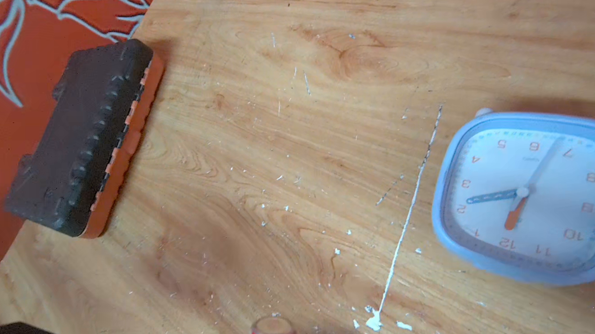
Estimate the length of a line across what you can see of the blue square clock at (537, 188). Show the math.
Real span ≈ 9.2 cm
Endpoints: (528, 281), (546, 114)
Apparent span = √((546 - 528)² + (281 - 114)²) = 168 px
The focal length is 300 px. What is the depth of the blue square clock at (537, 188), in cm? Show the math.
Distance from the camera = focal length × real span / apparent span = 300 × 9.2 / 168 = 16.4 cm
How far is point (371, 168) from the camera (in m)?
0.27
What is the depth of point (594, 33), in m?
0.22
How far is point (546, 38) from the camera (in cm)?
23.5
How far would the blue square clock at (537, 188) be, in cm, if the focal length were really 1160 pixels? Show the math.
Distance from the camera = focal length × real span / apparent span = 1160 × 9.2 / 168 = 63.5 cm
